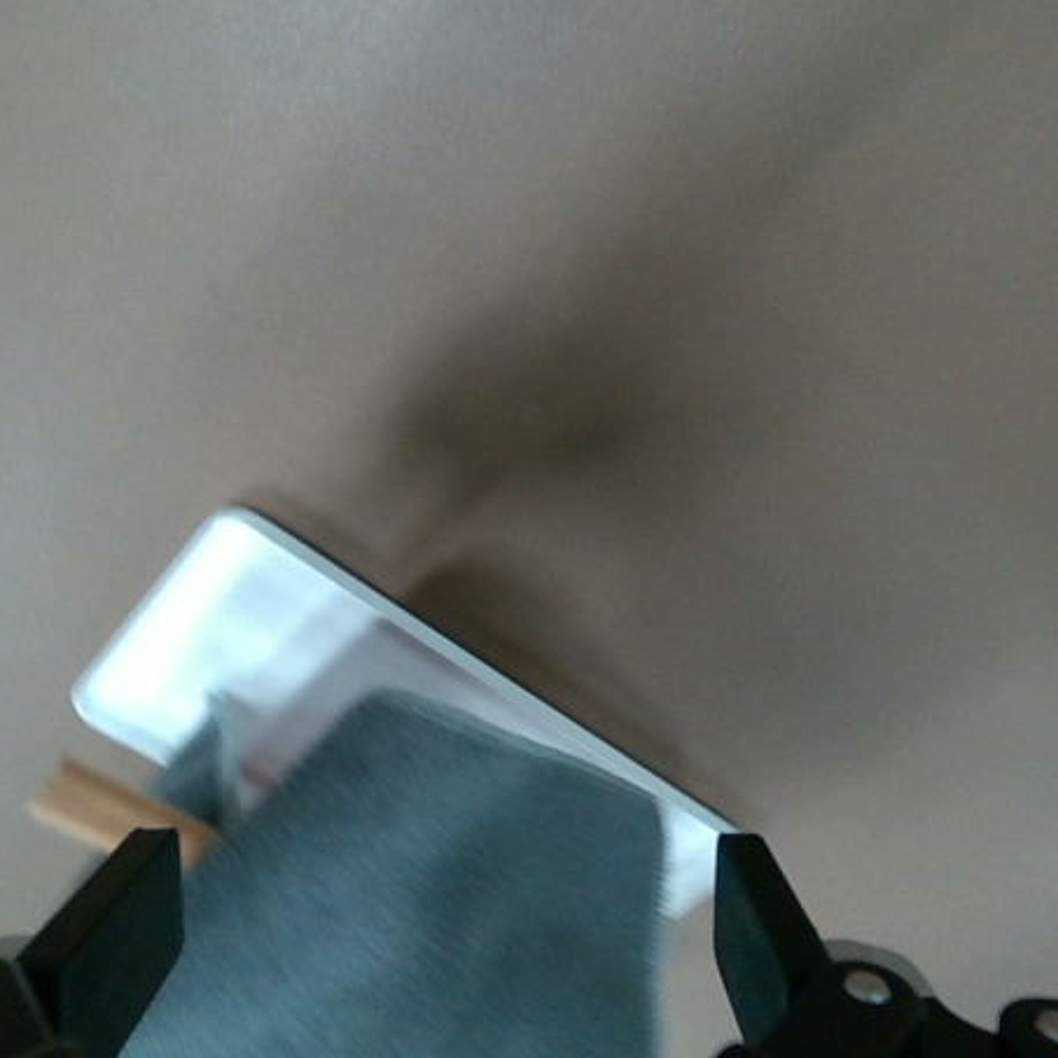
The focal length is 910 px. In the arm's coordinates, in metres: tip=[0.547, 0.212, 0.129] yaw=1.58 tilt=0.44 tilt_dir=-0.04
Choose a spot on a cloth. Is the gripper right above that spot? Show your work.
Cloth: at (442, 888)
Going straight down, the gripper lands at: (483, 488)
Gap right in the image ~ -0.008 m
Gap up in the image ~ -0.058 m
Image right, in the arm's axes = (cos(yaw), sin(yaw)) = (cos(1.58), sin(1.58)) = (-0.009, 1.000)
Image up, in the arm's axes = (-sin(yaw), cos(yaw)) = (-1.000, -0.009)
Move = gap right * image right + gap up * image up = -0.008 * (-0.009, 1.000) + (-0.058) * (-1.000, -0.009) = (0.058, -0.007) m
Goal = tip + move = (0.547, 0.212) + (0.058, -0.007) = (0.605, 0.205) m
Length of the move = sqrt(0.058**2 + (-0.007)**2) = 0.058 m
Lined up (within 0.02 m)? 0.058 >= 0.02, so no
